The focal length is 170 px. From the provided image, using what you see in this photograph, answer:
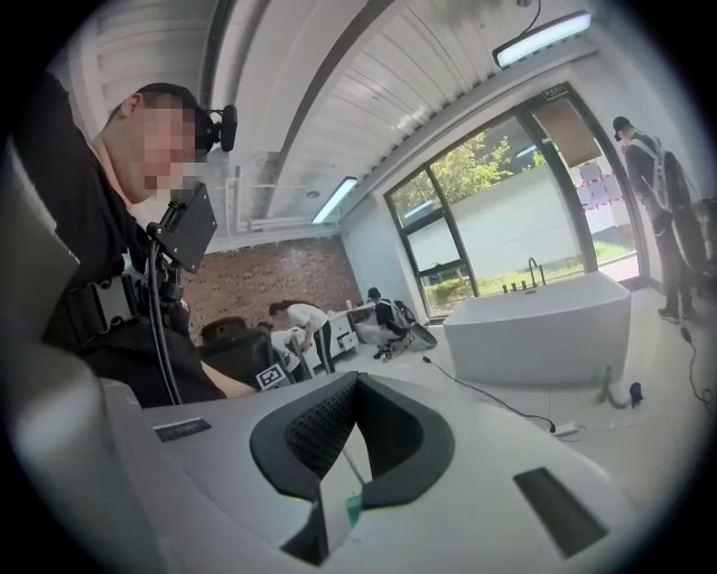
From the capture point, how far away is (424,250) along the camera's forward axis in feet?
15.041

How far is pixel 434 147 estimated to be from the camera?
3213 mm

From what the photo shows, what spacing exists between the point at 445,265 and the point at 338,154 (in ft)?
12.654

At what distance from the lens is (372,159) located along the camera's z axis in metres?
3.867

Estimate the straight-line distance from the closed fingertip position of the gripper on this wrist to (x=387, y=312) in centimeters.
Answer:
399.8

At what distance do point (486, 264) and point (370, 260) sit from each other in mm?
3540

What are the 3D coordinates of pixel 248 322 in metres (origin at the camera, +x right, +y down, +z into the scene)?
(-2.860, 1.127, 4.235)

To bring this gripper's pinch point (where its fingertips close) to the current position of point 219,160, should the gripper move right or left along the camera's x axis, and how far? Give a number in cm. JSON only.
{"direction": "left", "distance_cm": 241.6}

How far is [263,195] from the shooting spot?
12.498ft

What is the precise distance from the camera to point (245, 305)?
429.6cm

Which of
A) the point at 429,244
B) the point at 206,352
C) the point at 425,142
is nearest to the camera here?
the point at 206,352

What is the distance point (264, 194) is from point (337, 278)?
3.678m

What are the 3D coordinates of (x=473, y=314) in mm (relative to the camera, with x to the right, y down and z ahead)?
(1671, 441, 1977)

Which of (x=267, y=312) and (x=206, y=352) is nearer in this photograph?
(x=206, y=352)

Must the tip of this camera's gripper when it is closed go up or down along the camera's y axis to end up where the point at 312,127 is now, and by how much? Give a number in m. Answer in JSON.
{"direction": "up", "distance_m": 2.889}

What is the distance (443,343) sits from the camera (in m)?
3.507

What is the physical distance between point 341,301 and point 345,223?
2.946 metres

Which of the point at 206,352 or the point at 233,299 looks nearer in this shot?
the point at 206,352

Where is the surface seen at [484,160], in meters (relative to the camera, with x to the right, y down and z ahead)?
(3.074, -2.781, 2.755)

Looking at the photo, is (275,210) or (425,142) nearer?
(425,142)

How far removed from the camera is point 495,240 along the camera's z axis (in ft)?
10.167

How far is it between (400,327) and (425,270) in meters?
1.926

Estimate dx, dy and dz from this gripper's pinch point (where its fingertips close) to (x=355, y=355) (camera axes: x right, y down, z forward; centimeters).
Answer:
(16.5, 219.5, 476.9)

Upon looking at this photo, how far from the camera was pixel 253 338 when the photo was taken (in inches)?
58.89

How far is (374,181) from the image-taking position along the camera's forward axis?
4.439m

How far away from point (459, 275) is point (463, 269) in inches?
6.93

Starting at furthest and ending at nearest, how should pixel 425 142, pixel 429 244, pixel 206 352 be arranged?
1. pixel 429 244
2. pixel 425 142
3. pixel 206 352
